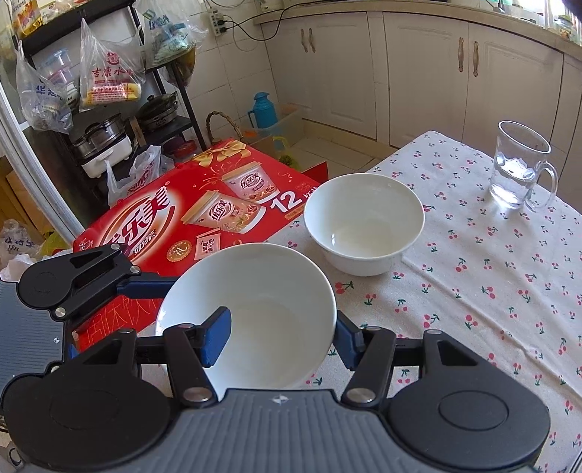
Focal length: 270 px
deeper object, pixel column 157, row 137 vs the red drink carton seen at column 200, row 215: pixel column 157, row 137
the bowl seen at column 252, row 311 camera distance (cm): 16.6
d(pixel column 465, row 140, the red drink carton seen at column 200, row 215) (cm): 108.2
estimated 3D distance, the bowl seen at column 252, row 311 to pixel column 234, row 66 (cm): 167.8
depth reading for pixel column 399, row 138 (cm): 122.6
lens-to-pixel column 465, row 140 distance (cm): 94.3
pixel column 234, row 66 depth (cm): 141.8
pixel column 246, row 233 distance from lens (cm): 36.6
